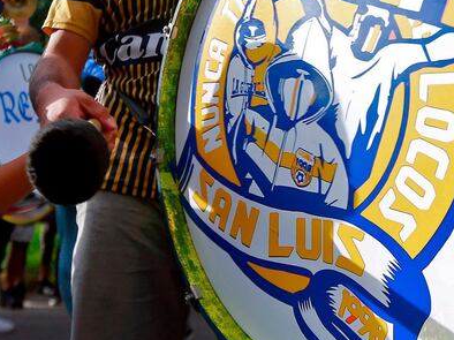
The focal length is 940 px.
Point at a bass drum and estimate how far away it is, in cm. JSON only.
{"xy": [13, 121], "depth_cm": 330.9}
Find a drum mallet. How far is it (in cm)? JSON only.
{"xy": [68, 160], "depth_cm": 93.2}
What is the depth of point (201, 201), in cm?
107.5
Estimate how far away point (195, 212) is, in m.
1.084
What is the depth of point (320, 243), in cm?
94.6
